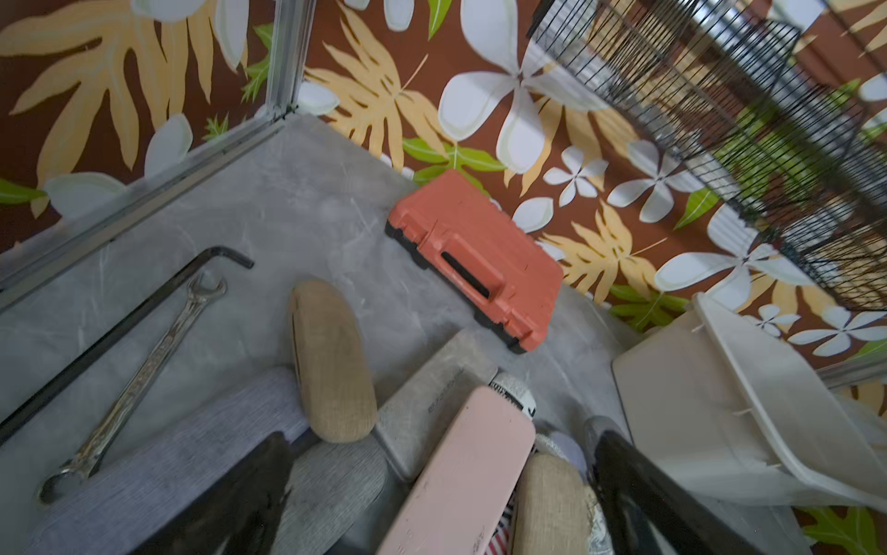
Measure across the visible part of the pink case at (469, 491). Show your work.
Real size: about 7.0 cm
Edges: (426, 466), (502, 510)
Size in pixels = sqrt((502 - 426)^2 + (510 - 466)^2) = 88 px
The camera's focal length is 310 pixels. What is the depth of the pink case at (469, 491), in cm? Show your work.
Distance from the camera = focal length * real size / size in pixels = 310 * 7.0 / 88 = 24.7 cm
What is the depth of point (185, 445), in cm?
20.2
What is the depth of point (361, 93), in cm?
51.7
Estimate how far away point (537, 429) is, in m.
0.400
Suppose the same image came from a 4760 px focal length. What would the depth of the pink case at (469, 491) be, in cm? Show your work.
Distance from the camera = focal length * real size / size in pixels = 4760 * 7.0 / 88 = 378.6 cm
